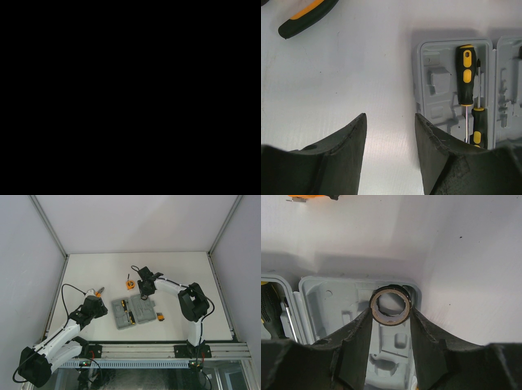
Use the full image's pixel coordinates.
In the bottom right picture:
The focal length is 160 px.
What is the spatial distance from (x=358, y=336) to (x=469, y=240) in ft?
0.42

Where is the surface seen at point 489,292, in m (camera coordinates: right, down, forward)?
(0.101, -0.001, 0.164)

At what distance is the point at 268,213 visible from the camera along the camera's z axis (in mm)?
150

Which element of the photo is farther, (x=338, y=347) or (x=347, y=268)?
(x=347, y=268)

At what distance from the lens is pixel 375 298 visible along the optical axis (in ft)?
0.51

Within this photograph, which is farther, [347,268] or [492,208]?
[347,268]

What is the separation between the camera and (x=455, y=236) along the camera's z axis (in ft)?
0.47

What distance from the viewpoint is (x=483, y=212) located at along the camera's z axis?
13.3 cm

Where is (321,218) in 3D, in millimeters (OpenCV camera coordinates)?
(-67, -69, 148)

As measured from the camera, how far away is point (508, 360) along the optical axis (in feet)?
0.10

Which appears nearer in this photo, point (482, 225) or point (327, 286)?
point (482, 225)

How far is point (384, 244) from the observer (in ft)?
0.50

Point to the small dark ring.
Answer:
[390,305]

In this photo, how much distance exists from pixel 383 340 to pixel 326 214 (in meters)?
0.15

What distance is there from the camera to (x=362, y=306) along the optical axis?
176 mm

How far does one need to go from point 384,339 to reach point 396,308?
50mm

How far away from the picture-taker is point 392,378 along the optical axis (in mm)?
225

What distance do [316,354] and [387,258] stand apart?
0.420 feet
